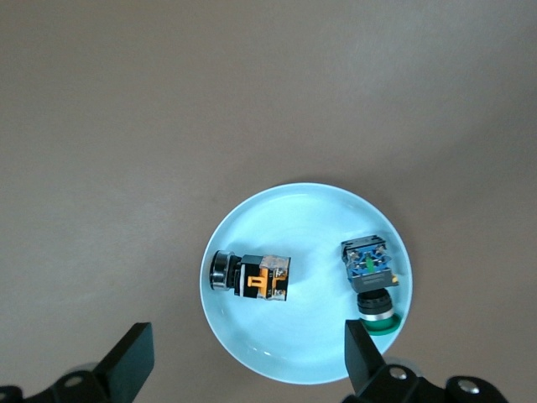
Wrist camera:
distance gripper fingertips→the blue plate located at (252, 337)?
160 mm, roughly.
